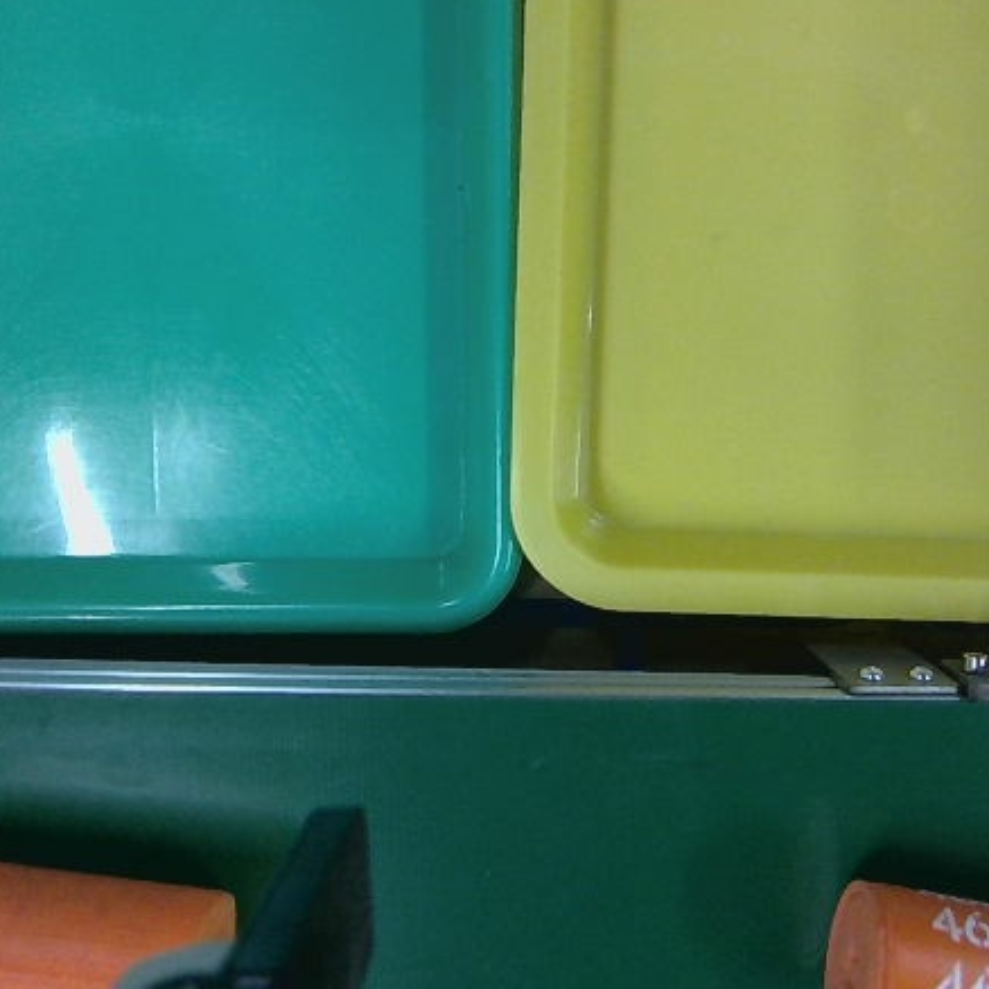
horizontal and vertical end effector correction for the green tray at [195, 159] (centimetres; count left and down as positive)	[14.9, -13.2]
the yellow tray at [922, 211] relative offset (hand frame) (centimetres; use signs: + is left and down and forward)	[-9.6, -11.6, 21.2]
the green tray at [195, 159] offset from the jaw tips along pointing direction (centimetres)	20.6
